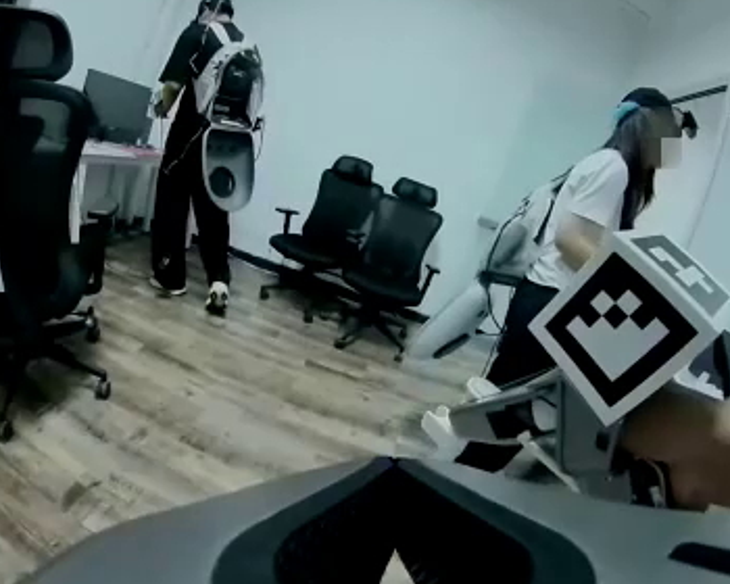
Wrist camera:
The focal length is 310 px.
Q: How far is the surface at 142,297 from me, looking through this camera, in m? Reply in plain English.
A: The surface at 142,297 is at a depth of 1.71 m.
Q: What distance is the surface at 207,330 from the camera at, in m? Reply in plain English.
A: The depth of the surface at 207,330 is 1.65 m.
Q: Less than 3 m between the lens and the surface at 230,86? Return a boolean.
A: true
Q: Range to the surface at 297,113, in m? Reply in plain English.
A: Looking through the camera, the surface at 297,113 is about 2.36 m away.
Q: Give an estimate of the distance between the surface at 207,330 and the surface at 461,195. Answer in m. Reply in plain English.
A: In the real scene, the surface at 207,330 and the surface at 461,195 are separated by 2.02 m, point to point.
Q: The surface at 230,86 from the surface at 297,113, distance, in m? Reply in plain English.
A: The Euclidean distance from the surface at 230,86 to the surface at 297,113 measures 1.00 m.
